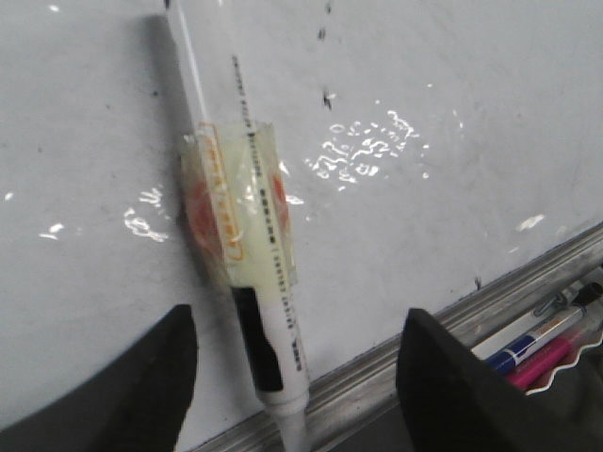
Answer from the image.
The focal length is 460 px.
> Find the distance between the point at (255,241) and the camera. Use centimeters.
Its depth is about 11 centimeters.
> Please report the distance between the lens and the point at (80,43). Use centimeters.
Its depth is about 11 centimeters.
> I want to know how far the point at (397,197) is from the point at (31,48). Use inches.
Somewhere around 5 inches.
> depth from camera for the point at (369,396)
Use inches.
6 inches or so.
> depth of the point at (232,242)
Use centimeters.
Its depth is about 11 centimeters.
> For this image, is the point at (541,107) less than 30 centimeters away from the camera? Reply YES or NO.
YES
